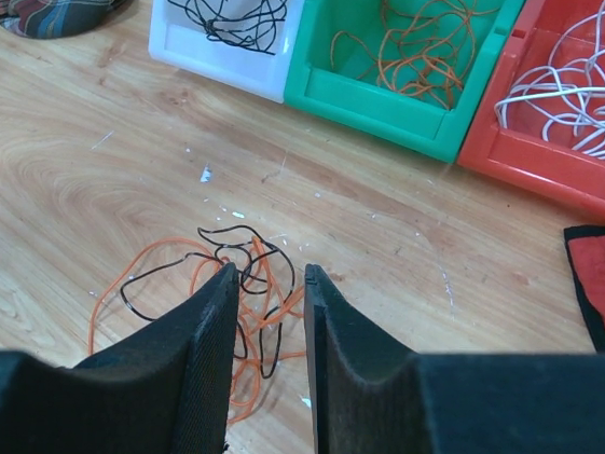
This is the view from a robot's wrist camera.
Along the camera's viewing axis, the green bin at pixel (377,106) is 29.0 centimeters out.
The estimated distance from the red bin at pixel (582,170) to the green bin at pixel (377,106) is 12.0 centimeters.
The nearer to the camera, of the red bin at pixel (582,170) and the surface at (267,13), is the red bin at pixel (582,170).
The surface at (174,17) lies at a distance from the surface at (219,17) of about 5.0 centimeters.
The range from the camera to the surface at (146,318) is 27.7 centimeters.
